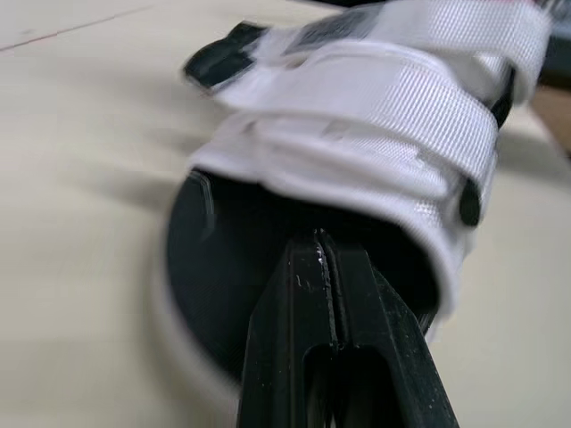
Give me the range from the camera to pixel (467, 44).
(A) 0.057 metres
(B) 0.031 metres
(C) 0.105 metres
C
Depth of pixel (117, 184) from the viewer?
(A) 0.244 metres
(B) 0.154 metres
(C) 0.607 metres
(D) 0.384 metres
B
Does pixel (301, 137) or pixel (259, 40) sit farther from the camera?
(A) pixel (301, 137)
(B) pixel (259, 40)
B
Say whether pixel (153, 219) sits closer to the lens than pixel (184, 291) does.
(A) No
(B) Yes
A
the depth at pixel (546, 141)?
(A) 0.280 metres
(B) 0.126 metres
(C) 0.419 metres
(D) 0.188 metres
A
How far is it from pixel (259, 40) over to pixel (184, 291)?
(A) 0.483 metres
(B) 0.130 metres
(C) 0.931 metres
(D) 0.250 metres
B
